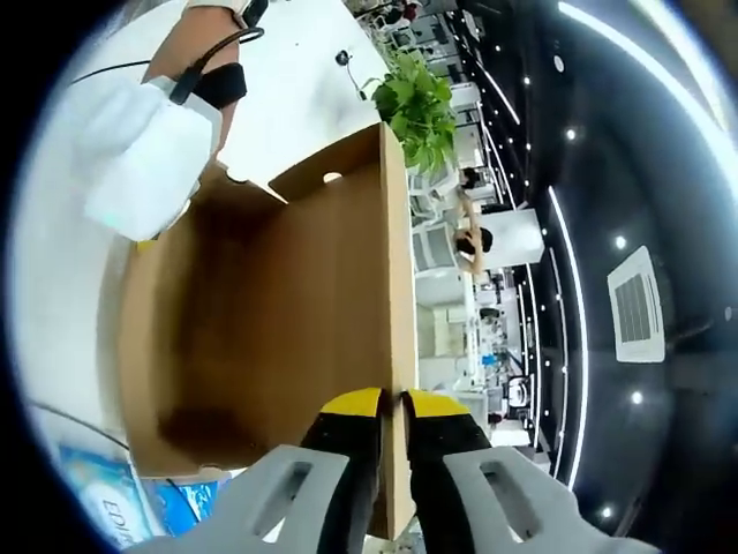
- range to the surface at (512,417): 8 feet
- Euclidean distance the surface at (512,417) to the surface at (517,118): 18 feet
- the surface at (468,313) distance from viewpoint: 10 feet
- additional distance the surface at (517,118) beyond the surface at (347,302): 12 feet
- viewer distance to the surface at (418,151): 2 feet
